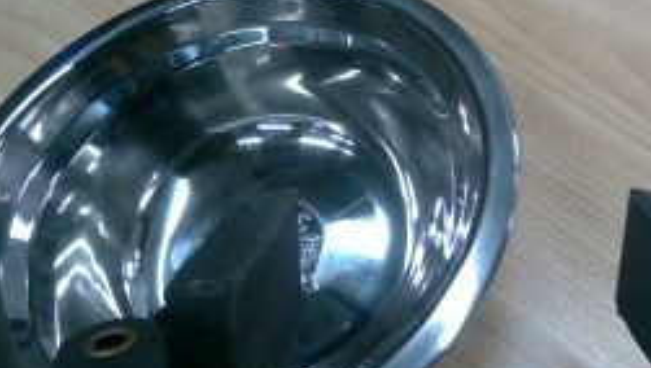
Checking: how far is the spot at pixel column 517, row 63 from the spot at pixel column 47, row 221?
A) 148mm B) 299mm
A)
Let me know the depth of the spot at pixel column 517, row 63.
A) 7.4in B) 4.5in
A)
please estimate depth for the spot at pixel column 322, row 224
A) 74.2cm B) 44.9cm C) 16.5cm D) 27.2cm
C)
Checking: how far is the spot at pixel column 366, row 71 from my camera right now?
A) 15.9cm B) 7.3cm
A)
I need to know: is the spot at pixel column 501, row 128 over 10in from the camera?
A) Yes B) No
B)
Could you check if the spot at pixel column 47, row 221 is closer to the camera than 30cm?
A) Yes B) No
A)
